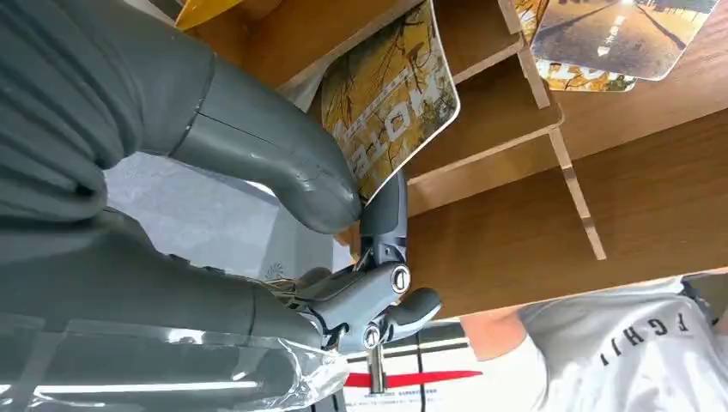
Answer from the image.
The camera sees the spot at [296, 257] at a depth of 1.32 m.
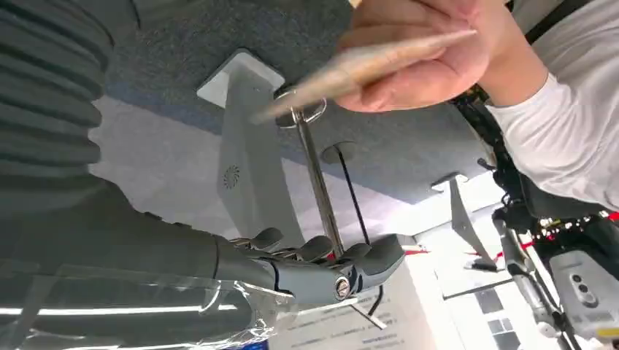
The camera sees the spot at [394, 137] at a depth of 2.38 m.
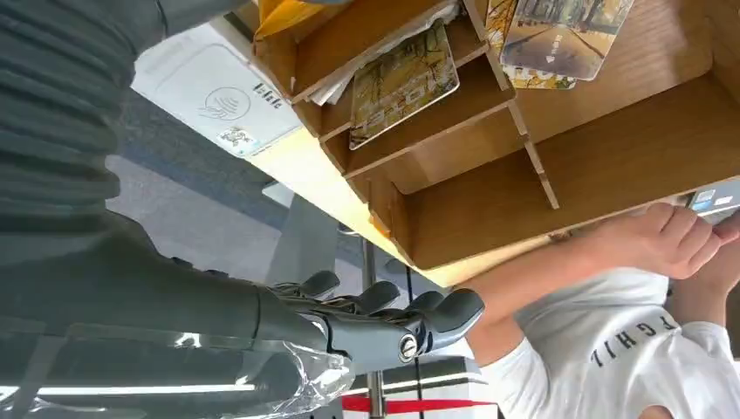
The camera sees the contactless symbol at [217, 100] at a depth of 0.26 m.
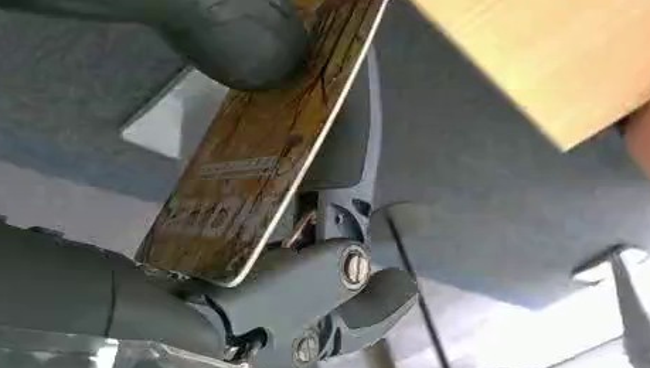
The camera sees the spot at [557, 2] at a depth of 0.37 m.
